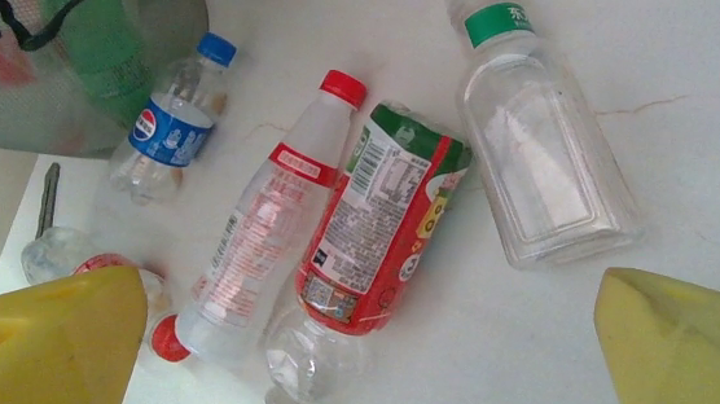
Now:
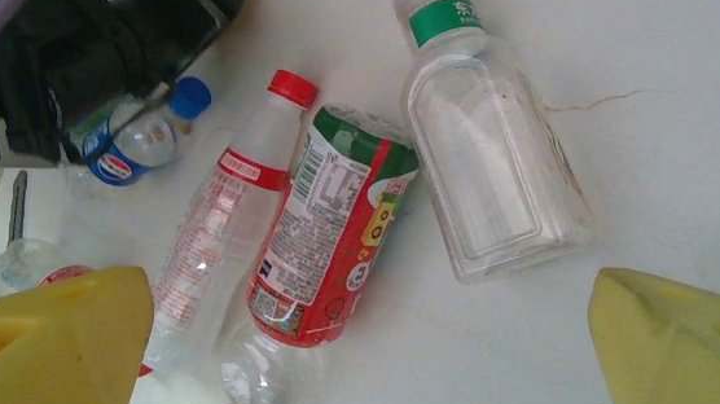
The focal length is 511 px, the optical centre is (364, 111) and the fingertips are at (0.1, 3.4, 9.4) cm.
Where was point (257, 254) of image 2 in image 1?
[308, 245]
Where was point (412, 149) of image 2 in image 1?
[467, 146]
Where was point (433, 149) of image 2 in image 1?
[489, 145]
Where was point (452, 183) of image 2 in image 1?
[508, 176]
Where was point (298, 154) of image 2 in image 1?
[349, 151]
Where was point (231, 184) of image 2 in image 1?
[285, 178]
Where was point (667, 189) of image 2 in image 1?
[712, 189]
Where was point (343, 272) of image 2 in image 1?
[398, 263]
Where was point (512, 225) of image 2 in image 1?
[567, 214]
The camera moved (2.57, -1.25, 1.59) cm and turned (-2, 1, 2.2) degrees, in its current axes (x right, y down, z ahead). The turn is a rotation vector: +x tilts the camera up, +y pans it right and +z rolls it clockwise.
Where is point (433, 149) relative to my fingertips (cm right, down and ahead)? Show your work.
In image 1: (489, 145)
Lens distortion: small
Without the rotation = (489, 145) rotated by (2, -1, -2.2) degrees = (480, 122)
Parallax in x = 480 - 433 = 47 px
Pixels from centre = 480 - 364 = 116 px
Depth = (focal length * move right - pixels from centre * move ahead) / parallax = (511 * 2.57 - 116 * 1.59) / 47 = (1313.27 - 184.44) / 47 = 1128.83 / 47 = 24.0 cm
Right of the camera = (x - centre x) * depth / focal length = (433 - 364) * 24.0 / 511 = 3.2 cm
Down from the camera = (y - centre y) * depth / focal length = (149 - 111) * 24.0 / 511 = 1.8 cm
From the fingertips = (right, down, depth) - fingertips = (3.2, 1.8, 24.0) - (0.1, 3.4, 9.4) = (3.1, -1.6, 14.6) cm
Is that point where the fingertips would close? no
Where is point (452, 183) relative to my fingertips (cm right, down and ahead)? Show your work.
In image 1: (508, 176)
Lens distortion: small
Without the rotation = (508, 176) rotated by (2, -1, -2.2) degrees = (500, 152)
Parallax in x = 500 - 452 = 48 px
Pixels from centre = 500 - 364 = 136 px
Depth = (focal length * move right - pixels from centre * move ahead) / parallax = (511 * 2.57 - 136 * 1.59) / 48 = (1313.27 - 216.24) / 48 = 1097.03 / 48 = 22.9 cm
Right of the camera = (x - centre x) * depth / focal length = (452 - 364) * 22.9 / 511 = 3.9 cm
Down from the camera = (y - centre y) * depth / focal length = (183 - 111) * 22.9 / 511 = 3.2 cm
From the fingertips = (right, down, depth) - fingertips = (3.9, 3.2, 22.9) - (0.1, 3.4, 9.4) = (3.8, -0.2, 13.5) cm
Is that point where the fingertips would close? no
